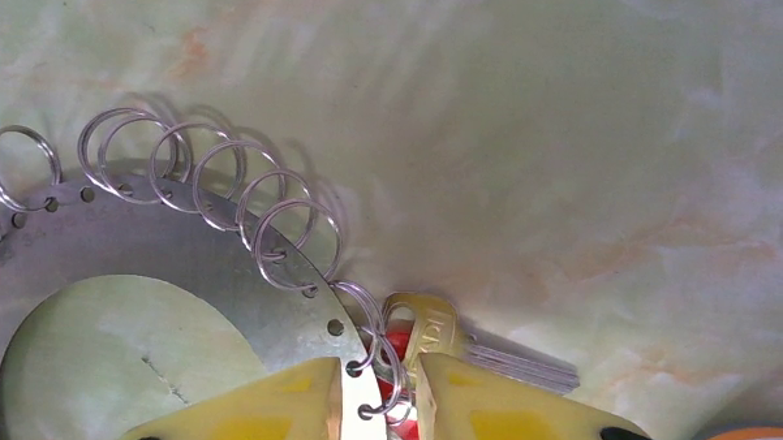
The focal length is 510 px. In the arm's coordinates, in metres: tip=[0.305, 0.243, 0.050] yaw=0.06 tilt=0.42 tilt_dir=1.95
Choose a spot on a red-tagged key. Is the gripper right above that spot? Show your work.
Red-tagged key: at (401, 339)
Where the gripper would land: (399, 315)
Offset right in the picture ≈ 0.001 m
Offset up in the picture ≈ -0.006 m
Picture right, in the arm's axes = (cos(yaw), sin(yaw)) = (cos(0.06), sin(0.06)) = (0.998, 0.060)
Picture up, in the arm's axes = (-sin(yaw), cos(yaw)) = (-0.060, 0.998)
Move = offset right × picture right + offset up × picture up = 0.001 × (0.998, 0.060) + (-0.006) × (-0.060, 0.998) = (0.001, -0.006) m
Goal = tip + move = (0.305, 0.243) + (0.001, -0.006) = (0.306, 0.237) m
Distance to move = √(0.001² + (-0.006)²) = 0.006 m
Lined up (within 0.02 m)? 0.006 < 0.02, so yes
